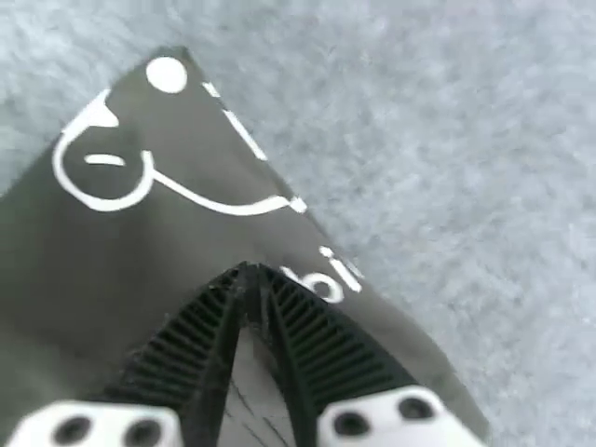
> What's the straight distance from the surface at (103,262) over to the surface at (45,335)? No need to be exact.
3 centimeters
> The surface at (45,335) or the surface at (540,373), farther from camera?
the surface at (540,373)
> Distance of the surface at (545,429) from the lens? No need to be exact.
19 centimeters
